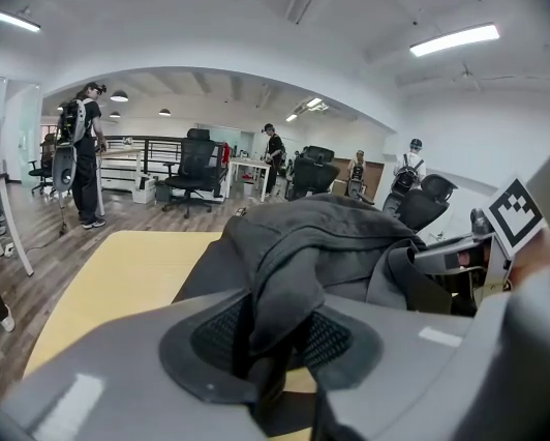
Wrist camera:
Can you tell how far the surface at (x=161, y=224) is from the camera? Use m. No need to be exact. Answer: About 1.5 metres
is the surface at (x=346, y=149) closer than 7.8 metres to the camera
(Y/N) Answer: Y
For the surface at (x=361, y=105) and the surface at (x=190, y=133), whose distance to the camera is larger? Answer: The surface at (x=361, y=105)
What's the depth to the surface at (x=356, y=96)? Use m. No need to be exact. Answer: About 2.2 metres
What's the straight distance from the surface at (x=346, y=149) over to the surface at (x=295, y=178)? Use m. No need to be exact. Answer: About 3.9 metres
